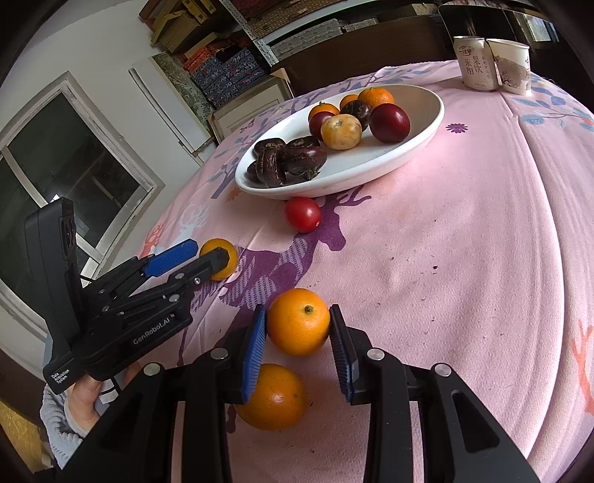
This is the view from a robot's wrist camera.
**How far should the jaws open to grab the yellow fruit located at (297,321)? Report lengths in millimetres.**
Edge to edge, the yellow fruit located at (297,321) spans 31 millimetres.

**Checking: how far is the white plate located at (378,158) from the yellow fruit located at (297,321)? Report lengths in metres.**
distance from the white plate located at (378,158) to the yellow fruit located at (297,321) is roughly 0.117 metres

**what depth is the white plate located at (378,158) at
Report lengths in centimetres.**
The depth of the white plate located at (378,158) is 14.1 centimetres.

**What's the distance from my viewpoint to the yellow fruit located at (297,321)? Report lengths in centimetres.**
From the lens, the yellow fruit located at (297,321) is about 10.2 centimetres away.

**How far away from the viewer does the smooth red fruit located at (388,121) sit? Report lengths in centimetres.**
The distance from the camera to the smooth red fruit located at (388,121) is 17.4 centimetres.

